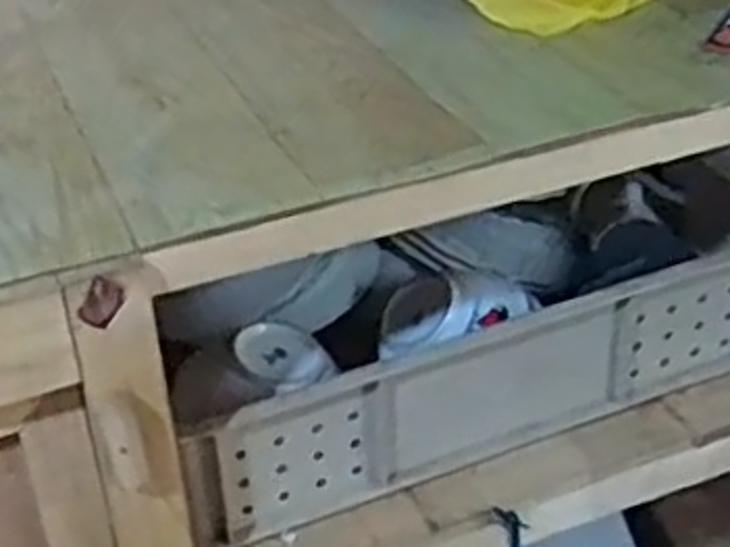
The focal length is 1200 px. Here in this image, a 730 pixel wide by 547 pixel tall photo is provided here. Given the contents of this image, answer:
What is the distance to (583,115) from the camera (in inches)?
32.66

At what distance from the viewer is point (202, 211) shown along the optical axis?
0.75 m

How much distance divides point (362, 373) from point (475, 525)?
0.17 metres

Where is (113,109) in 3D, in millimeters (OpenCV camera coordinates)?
(-183, -119, 858)

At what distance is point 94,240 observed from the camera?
2.392 feet

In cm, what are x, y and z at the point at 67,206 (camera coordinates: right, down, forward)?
(-19.2, -4.3, 76.5)

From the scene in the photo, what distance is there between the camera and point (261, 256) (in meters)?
0.76

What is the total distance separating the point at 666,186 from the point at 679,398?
0.20 meters

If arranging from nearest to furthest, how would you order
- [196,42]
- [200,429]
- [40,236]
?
[40,236] < [200,429] < [196,42]

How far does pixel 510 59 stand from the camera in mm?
909

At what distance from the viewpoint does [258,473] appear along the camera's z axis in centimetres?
92.6

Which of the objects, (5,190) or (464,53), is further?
(464,53)

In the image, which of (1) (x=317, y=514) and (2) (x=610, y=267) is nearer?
(1) (x=317, y=514)

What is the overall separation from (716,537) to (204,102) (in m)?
0.94

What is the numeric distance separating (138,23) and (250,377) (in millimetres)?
306

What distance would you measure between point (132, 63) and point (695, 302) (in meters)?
0.51

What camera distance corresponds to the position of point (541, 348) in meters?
0.98

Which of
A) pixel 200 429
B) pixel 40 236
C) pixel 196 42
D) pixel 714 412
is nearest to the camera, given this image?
pixel 40 236

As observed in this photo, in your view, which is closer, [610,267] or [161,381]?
[161,381]

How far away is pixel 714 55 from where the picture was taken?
0.89 meters

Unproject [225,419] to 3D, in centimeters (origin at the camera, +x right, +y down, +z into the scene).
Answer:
(-9.9, 10.3, 85.7)

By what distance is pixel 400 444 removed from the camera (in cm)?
97.8

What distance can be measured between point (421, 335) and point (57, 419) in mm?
345
